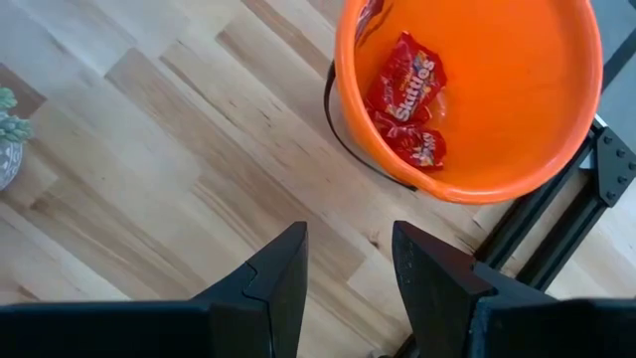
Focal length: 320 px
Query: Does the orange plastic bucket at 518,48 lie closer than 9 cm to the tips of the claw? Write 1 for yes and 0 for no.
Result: 0
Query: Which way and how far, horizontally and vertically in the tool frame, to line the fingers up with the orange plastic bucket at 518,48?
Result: right 0.133 m and up 0.063 m
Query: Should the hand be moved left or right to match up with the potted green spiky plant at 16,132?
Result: left
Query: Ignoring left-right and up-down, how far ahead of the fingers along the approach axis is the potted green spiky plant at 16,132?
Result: 0.115 m
